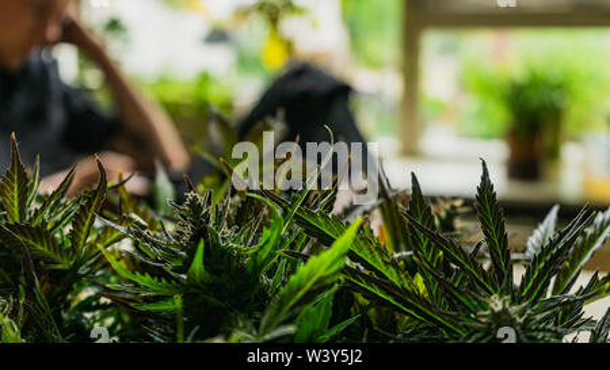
Depth comparison between the serrated leaf at (494, 229) and the plant pot at (525, 156): which is farther? -> plant pot
How much distance lies between the serrated leaf at (494, 229) and the plant pot at (525, 156), point to point in meters? No need to be exact. -> 2.0
